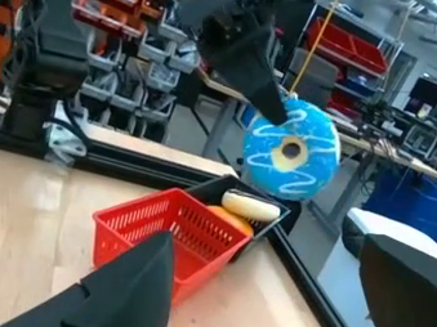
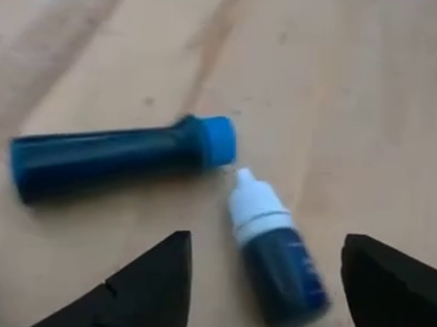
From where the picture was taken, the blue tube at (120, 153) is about 5.0 in away.
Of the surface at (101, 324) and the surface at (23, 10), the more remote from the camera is the surface at (23, 10).
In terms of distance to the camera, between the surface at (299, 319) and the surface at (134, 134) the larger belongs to the surface at (134, 134).
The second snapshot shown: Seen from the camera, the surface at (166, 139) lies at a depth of 5.3 in.
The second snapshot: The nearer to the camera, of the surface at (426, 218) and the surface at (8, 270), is the surface at (8, 270).
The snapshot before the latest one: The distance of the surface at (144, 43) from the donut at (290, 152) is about 75.2 in.
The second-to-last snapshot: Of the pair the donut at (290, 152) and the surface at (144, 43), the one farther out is the surface at (144, 43).
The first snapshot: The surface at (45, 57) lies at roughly 19.2 in from the camera.
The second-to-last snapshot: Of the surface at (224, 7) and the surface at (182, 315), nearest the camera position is the surface at (224, 7).
